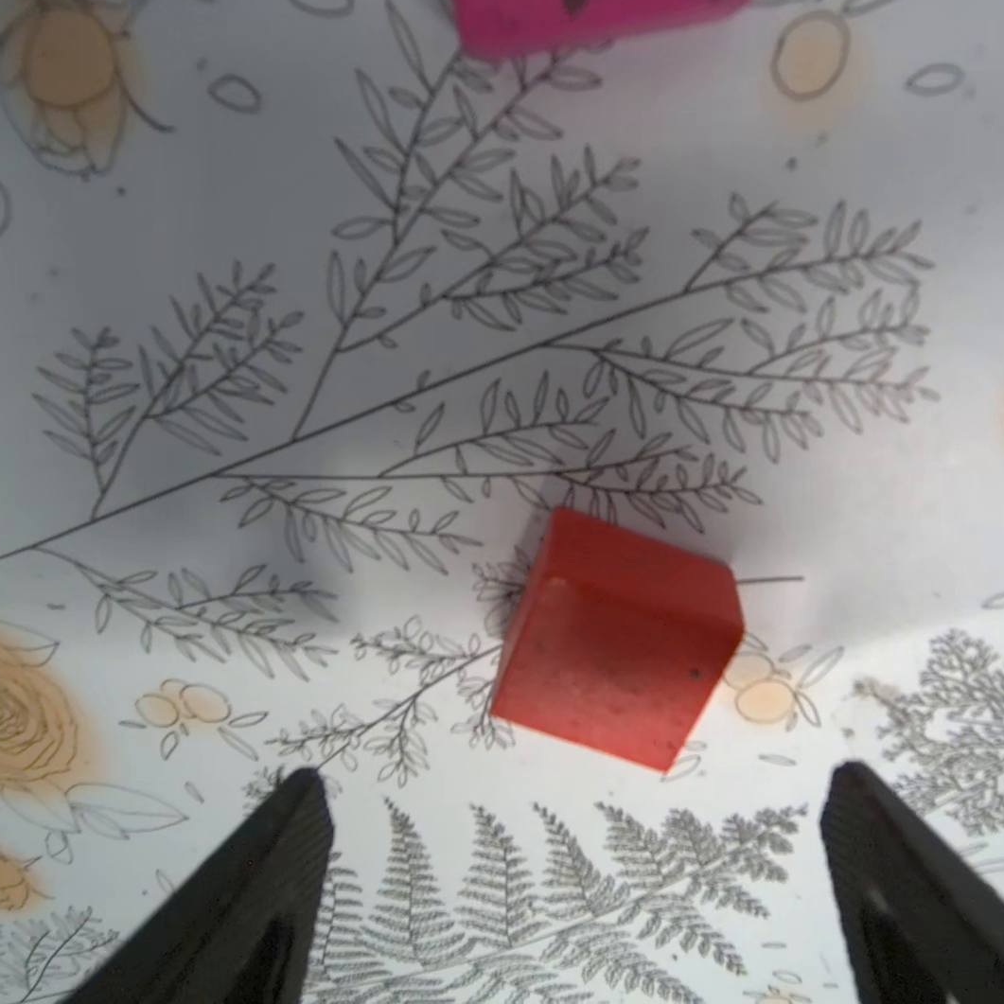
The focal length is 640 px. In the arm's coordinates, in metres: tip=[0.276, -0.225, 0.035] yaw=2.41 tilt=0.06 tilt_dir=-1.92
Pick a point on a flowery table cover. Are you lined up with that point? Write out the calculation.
Flowery table cover: pixel (954, 284)
Where the gripper would land: (571, 760)
Error right in the picture ≈ 0.050 m
Error up in the picture ≈ 0.067 m
Picture right, in the arm's axes = (cos(yaw), sin(yaw)) = (cos(2.41), sin(2.41)) = (-0.744, 0.668)
Picture up, in the arm's axes = (-sin(yaw), cos(yaw)) = (-0.668, -0.744)
Move = error right * picture right + error up * picture up = 0.050 * (-0.744, 0.668) + 0.067 * (-0.668, -0.744) = (-0.082, -0.016) m
New position = tip + move = (0.276, -0.225) + (-0.082, -0.016) = (0.194, -0.241) m
Distance to move = sqrt((-0.082)^2 + (-0.016)^2) = 0.084 m
Lined up (within 0.02 m)? 0.084 >= 0.02, so no
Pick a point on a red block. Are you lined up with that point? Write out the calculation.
Red block: pixel (626, 627)
Where the gripper would land: (571, 760)
Error right in the picture ≈ 0.008 m
Error up in the picture ≈ 0.025 m
Picture right, in the arm's axes = (cos(yaw), sin(yaw)) = (cos(2.41), sin(2.41)) = (-0.744, 0.668)
Picture up, in the arm's axes = (-sin(yaw), cos(yaw)) = (-0.668, -0.744)
Move = error right * picture right + error up * picture up = 0.008 * (-0.744, 0.668) + 0.025 * (-0.668, -0.744) = (-0.023, -0.013) m
New position = tip + move = (0.276, -0.225) + (-0.023, -0.013) = (0.253, -0.238) m
Distance to move = sqrt((-0.023)^2 + (-0.013)^2) = 0.026 m
Lined up (within 0.02 m)? 0.026 >= 0.02, so no
